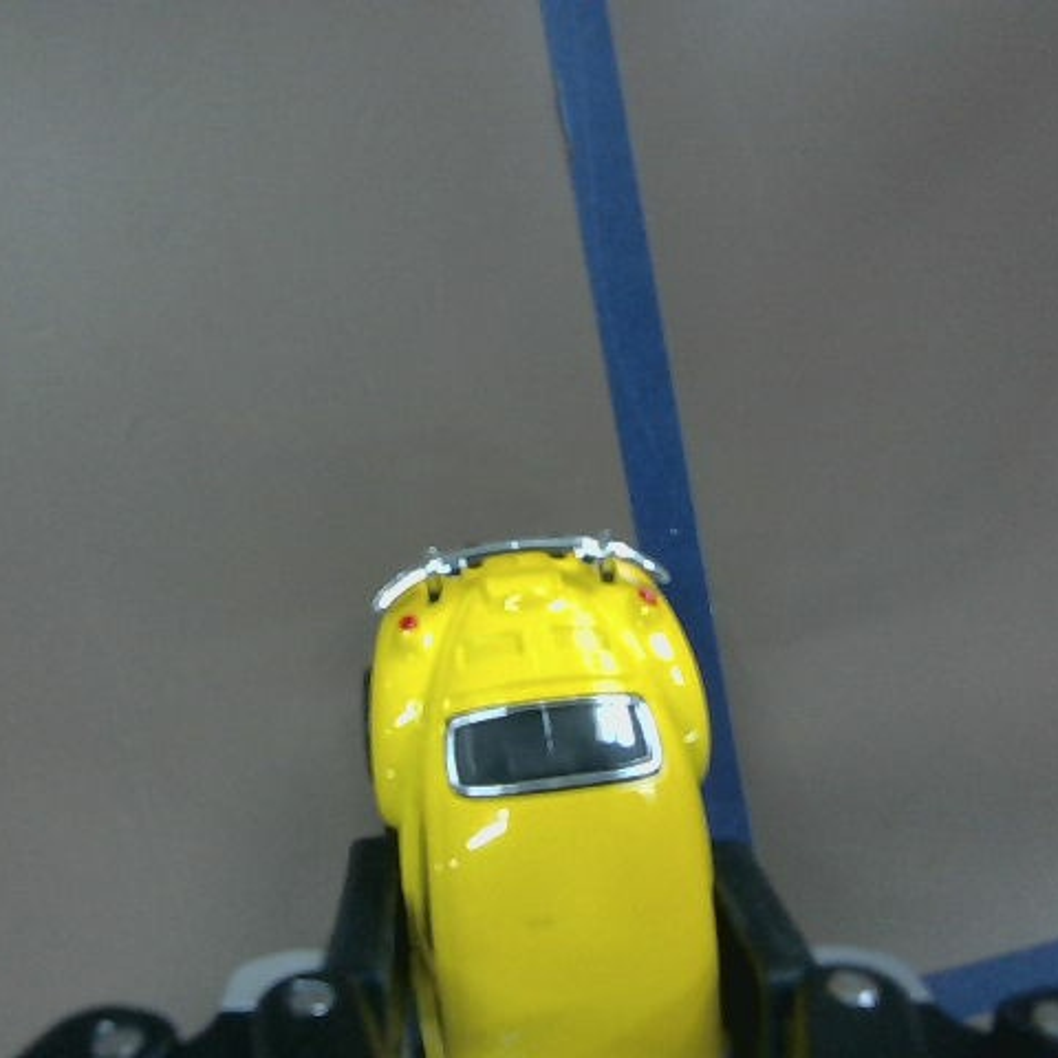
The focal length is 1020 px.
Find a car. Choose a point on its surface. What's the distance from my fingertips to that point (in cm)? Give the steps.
Where the fingertips would meet: at (551, 904), depth ~ 16.0 cm
Car: at (541, 717), depth ~ 12.9 cm
Forward = object depth - fingertip depth = 12.9 - 16.0 = -3.1 cm
Right of the fingertips ~ -0.3 cm
Down from the fingertips ~ -3.5 cm
Total distance = sqrt(forward**2 + right**2 + down**2) = sqrt((-3.1)**2 + (-0.3)**2 + (-3.5)**2) = 4.7 cm
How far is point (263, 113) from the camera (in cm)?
15.2
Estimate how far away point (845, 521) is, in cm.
16.7
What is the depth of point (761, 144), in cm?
15.9
